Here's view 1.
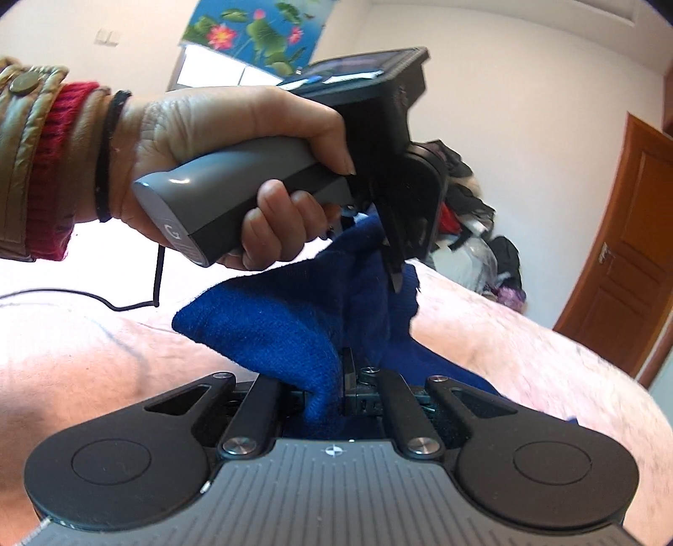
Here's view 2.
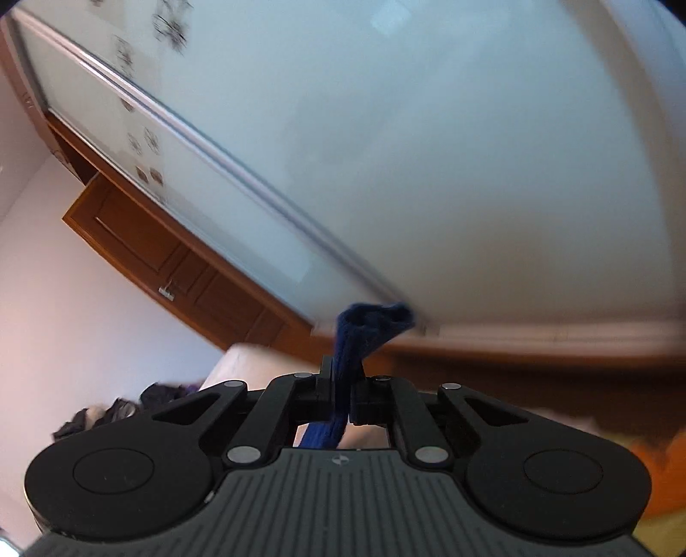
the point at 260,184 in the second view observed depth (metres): 0.67
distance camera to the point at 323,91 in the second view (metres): 0.39
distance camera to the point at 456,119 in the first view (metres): 2.25
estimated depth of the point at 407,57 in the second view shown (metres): 0.30
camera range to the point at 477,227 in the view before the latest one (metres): 1.93
